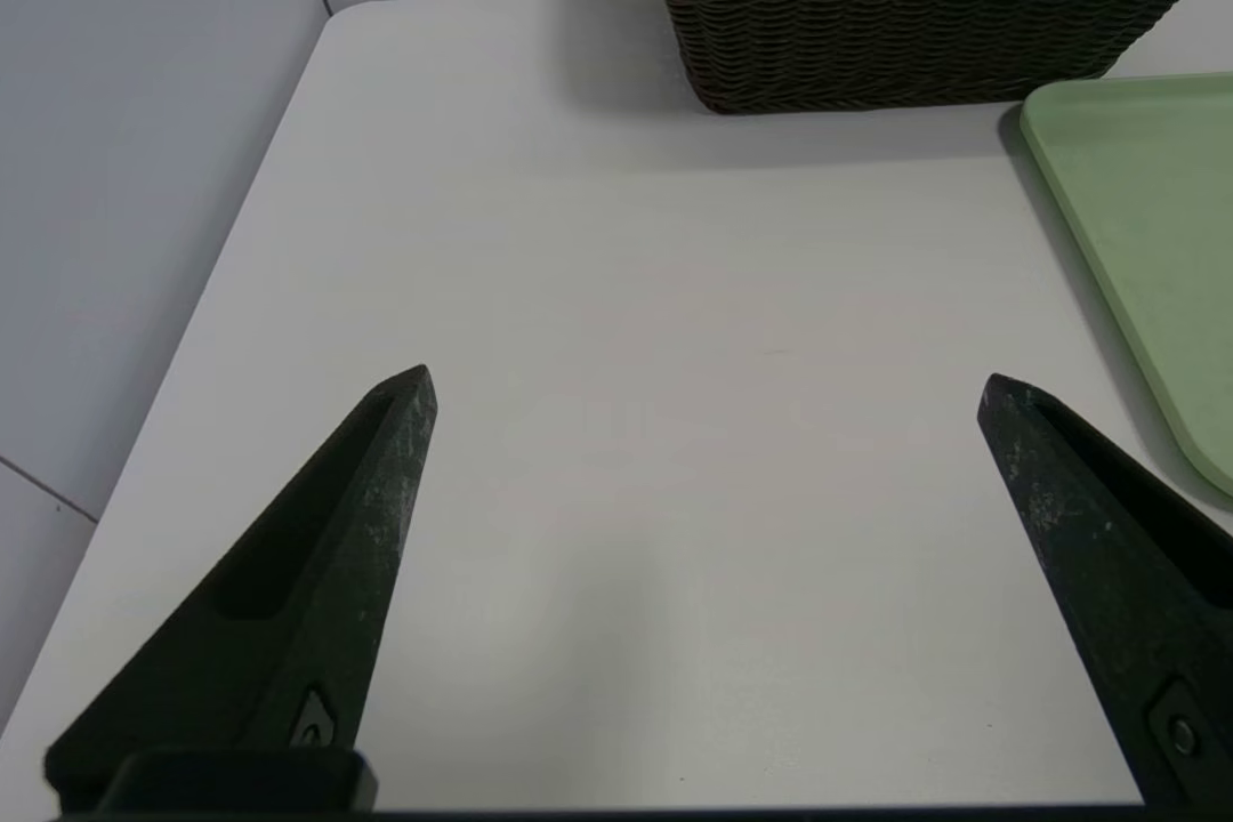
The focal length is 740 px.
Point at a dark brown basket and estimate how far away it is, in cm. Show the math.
Position in the image: (783, 55)
Edges: (682, 56), (1118, 56)
Apparent size = 1118 − 682 = 436 px
Real size ≈ 23.4 cm
Distance from the camera = focal length × real size / apparent size = 740 × 23.4 / 436 = 39.7 cm
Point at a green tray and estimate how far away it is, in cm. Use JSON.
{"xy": [1215, 169], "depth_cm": 37.2}
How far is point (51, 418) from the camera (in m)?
0.286
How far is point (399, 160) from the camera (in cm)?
41.7
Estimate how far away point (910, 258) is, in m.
0.350
